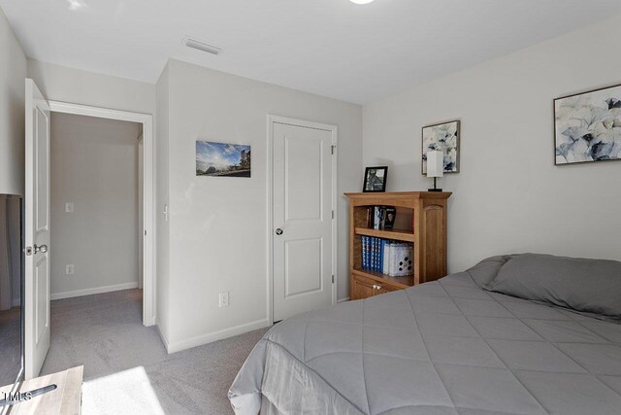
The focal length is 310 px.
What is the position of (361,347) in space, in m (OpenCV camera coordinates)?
(0.20, 0.55, 1.21)

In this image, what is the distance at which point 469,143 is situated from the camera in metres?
2.65

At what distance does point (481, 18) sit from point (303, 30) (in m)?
1.13

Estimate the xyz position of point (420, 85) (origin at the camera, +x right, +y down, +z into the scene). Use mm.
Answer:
(1080, -1199, 3043)

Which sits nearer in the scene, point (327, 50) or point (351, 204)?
point (327, 50)

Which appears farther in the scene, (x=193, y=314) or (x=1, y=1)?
(x=193, y=314)

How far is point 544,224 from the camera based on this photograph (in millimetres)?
2211

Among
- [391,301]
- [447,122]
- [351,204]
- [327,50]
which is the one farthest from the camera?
[351,204]

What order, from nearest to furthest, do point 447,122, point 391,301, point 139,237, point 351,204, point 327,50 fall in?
point 391,301 < point 327,50 < point 447,122 < point 351,204 < point 139,237

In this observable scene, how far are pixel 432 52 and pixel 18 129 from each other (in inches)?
121

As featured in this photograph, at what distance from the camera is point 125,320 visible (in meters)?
3.17

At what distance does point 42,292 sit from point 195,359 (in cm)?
123

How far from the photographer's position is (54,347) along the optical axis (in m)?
2.56

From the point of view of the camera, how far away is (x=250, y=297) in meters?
2.95

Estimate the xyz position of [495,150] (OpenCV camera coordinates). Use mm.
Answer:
(1474, -456, 2475)

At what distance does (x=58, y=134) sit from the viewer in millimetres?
3799

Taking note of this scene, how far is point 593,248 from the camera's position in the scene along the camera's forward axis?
1.99 meters

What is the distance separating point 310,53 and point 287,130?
2.84ft

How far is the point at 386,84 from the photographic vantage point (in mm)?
3037

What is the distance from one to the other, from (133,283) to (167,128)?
2.76m

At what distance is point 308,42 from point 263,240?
1.75 m

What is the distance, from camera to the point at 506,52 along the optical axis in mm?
2375

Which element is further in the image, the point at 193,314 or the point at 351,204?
the point at 351,204
